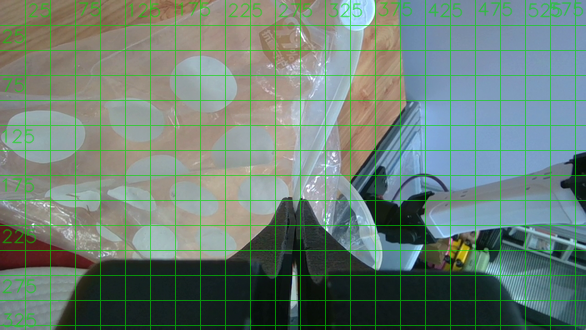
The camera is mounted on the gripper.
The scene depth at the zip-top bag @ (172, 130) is 267 mm.
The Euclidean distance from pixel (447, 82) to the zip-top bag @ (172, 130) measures 600 mm.
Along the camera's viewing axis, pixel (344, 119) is 483 mm out.
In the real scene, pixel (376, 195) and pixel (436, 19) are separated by 360 mm, point to point.
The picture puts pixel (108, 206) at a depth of 239 mm.
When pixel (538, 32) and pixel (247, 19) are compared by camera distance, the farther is pixel (538, 32).
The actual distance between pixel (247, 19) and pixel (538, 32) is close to 504 mm.
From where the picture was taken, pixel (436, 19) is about 564 mm away.
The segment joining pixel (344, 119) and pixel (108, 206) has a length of 352 mm.
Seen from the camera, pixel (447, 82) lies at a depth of 644 mm.
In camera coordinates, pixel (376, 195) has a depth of 613 mm.
